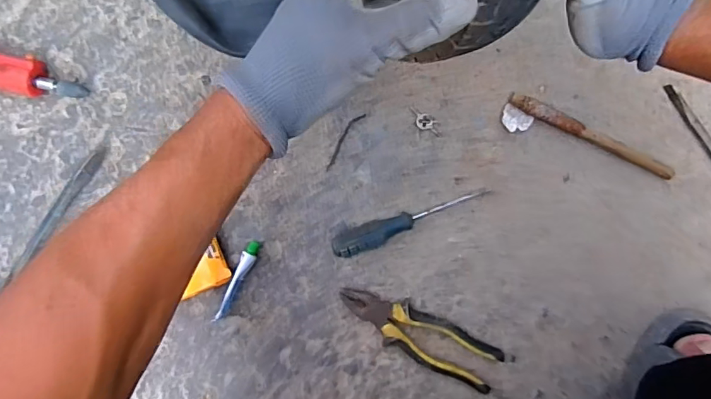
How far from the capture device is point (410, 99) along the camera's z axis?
1.900 feet

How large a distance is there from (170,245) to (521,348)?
1.484 ft

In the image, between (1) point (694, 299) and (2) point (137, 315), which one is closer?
(2) point (137, 315)

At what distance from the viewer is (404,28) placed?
247mm

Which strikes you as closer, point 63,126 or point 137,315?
point 137,315

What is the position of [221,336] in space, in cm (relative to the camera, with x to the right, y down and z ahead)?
(-15.9, 16.0, 58.3)

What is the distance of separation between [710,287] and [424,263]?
316 mm

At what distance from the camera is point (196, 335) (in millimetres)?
584

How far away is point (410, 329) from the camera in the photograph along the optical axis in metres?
0.582

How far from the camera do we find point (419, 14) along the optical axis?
24.5 cm

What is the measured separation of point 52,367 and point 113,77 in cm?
46.6

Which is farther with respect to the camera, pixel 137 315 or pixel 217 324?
pixel 217 324

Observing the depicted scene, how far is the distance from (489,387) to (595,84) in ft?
1.202

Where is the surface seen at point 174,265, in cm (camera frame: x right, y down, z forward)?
(-9.6, 3.5, 25.9)

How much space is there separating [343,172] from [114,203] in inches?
14.16

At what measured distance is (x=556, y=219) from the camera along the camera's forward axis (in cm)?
58.0

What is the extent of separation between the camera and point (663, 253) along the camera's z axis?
0.577 m

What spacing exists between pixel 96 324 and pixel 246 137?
115mm

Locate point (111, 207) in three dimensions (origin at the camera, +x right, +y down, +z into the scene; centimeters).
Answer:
(-12.2, 0.4, 24.2)

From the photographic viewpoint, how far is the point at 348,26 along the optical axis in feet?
0.822

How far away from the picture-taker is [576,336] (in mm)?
579
